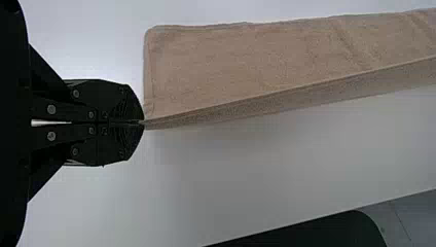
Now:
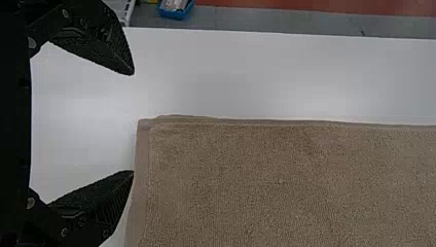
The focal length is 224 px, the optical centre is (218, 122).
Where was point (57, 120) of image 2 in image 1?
[74, 27]
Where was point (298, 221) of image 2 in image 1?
[234, 57]
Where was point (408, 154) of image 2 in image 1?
[302, 22]
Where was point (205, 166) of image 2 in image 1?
[176, 39]
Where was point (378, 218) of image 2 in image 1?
[280, 52]
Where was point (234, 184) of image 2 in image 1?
[196, 45]
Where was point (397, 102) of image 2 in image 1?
out of view
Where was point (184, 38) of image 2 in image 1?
out of view
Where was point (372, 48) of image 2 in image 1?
out of view
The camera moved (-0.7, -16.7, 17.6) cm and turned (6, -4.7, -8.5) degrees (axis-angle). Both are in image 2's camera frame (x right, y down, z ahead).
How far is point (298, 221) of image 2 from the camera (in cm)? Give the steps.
In image 1: (234, 57)
Lens distortion: small
Without the rotation = (234, 57) rotated by (-6, 4.7, 8.5) degrees = (260, 86)
Parallax in y = 86 - 221 = -135 px
Pixels from centre = 86 - 122 = -36 px
Depth = (focal length * move down - pixels from centre * move ahead) / parallax = (224 * (-16.7) - (-36) * 17.6) / (-135) = (-3740.8 - (-633.6)) / (-135) = -3107.2 / (-135) = 23.0 cm
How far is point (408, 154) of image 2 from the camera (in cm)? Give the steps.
In image 1: (302, 22)
Lens distortion: small
Without the rotation = (302, 22) rotated by (-6, 4.7, 8.5) degrees = (332, 60)
Parallax in y = 60 - 154 = -94 px
Pixels from centre = 60 - 122 = -62 px
Depth = (focal length * move down - pixels from centre * move ahead) / parallax = (224 * (-16.7) - (-62) * 17.6) / (-94) = (-3740.8 - (-1091.2)) / (-94) = -2649.6 / (-94) = 28.2 cm
